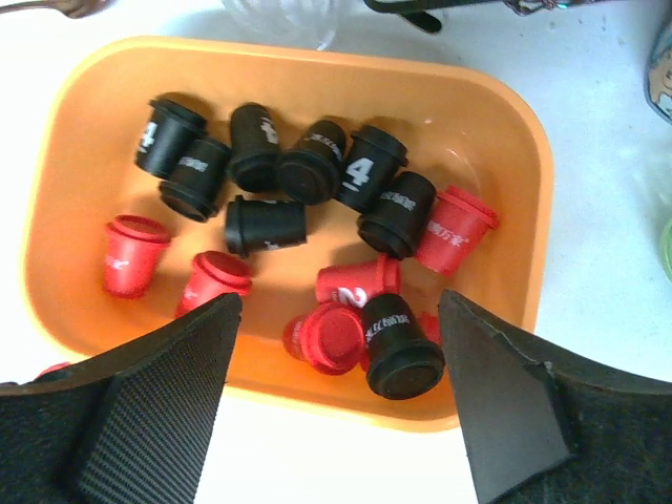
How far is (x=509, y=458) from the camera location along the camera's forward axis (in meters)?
0.089

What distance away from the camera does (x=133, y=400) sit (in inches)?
3.03

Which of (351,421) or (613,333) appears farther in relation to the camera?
(613,333)

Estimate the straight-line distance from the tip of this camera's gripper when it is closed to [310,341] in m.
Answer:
0.058

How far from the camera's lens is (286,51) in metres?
0.192

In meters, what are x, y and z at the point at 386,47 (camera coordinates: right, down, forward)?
(0.030, -0.130, 0.257)

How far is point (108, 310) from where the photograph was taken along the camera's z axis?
0.234 metres

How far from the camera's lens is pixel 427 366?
181 millimetres

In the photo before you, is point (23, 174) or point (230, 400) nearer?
point (230, 400)

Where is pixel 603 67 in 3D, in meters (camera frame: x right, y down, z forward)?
(0.158, -0.112, 0.244)

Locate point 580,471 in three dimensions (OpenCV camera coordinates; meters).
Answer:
(0.038, 0.035, 0.065)

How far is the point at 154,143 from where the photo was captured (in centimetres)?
23.2

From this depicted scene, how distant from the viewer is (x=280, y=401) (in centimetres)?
18.2

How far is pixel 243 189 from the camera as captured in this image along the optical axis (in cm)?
23.7

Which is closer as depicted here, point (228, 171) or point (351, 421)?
point (351, 421)

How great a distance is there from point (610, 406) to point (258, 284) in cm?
21.0

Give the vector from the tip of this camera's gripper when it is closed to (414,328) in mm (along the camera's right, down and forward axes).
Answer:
(40, 16, 42)

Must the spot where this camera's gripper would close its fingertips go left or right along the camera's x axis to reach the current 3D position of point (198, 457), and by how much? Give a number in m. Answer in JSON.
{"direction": "left", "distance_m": 0.032}

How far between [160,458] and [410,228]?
159 millimetres

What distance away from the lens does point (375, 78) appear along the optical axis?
19.6cm

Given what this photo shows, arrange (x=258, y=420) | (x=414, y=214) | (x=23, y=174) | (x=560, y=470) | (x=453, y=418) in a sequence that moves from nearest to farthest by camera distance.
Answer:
(x=560, y=470)
(x=453, y=418)
(x=414, y=214)
(x=258, y=420)
(x=23, y=174)

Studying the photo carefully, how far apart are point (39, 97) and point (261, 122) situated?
16.5 centimetres

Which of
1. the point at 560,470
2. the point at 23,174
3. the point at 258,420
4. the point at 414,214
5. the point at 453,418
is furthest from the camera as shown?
the point at 23,174

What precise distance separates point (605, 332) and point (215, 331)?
21.9 centimetres

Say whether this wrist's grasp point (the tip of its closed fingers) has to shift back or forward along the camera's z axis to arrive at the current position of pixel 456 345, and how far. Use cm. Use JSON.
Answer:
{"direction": "back", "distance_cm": 2.0}

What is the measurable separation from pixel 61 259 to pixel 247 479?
0.529 ft

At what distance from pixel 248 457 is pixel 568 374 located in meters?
0.217
